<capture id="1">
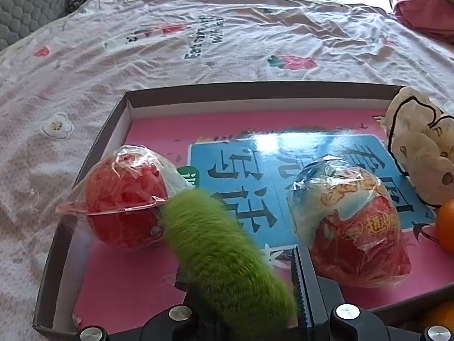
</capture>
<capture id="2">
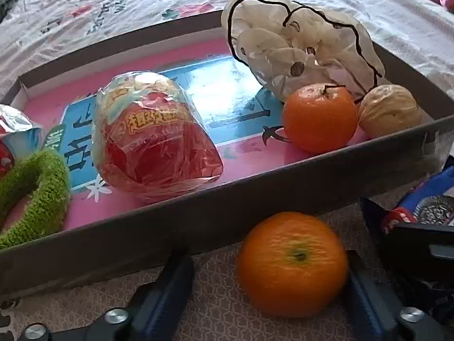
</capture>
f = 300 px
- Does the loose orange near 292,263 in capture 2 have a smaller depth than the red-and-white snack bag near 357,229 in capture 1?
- yes
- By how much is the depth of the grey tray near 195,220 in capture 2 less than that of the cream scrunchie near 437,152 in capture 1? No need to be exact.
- 8 cm
